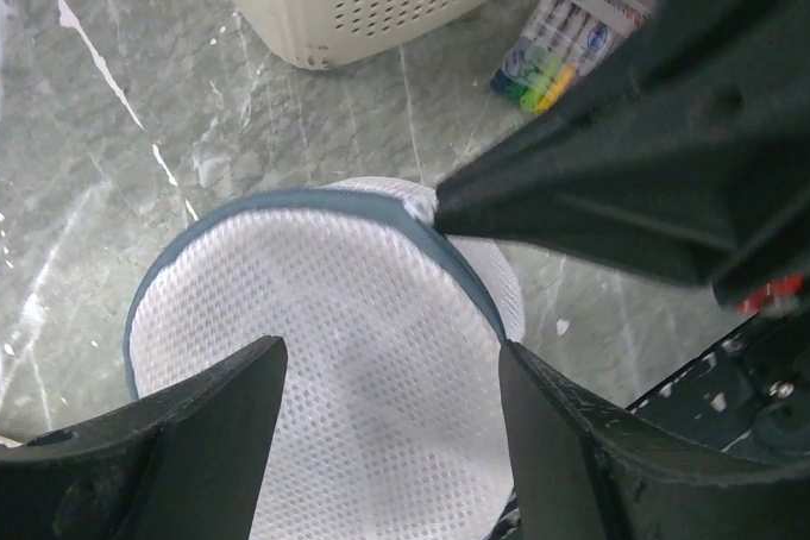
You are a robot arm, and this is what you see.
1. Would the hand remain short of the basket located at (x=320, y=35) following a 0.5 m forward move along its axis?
no
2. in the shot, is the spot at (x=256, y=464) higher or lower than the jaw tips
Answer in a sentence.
In the shot, the spot at (x=256, y=464) appears lower than the jaw tips.
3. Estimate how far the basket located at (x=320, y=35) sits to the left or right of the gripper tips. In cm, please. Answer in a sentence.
The left/right displacement of the basket located at (x=320, y=35) relative to the tool tip is 4.9 cm to the left.
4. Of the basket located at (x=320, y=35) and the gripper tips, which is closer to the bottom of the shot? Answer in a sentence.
The gripper tips are closer to the bottom edge than the basket located at (x=320, y=35).
